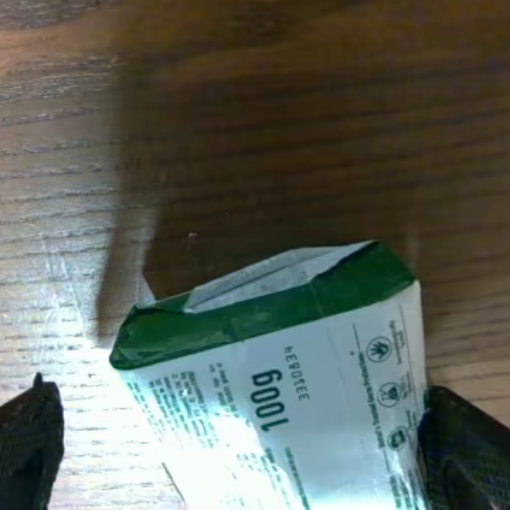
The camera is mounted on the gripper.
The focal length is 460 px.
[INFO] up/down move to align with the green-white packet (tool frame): Up: 2 cm
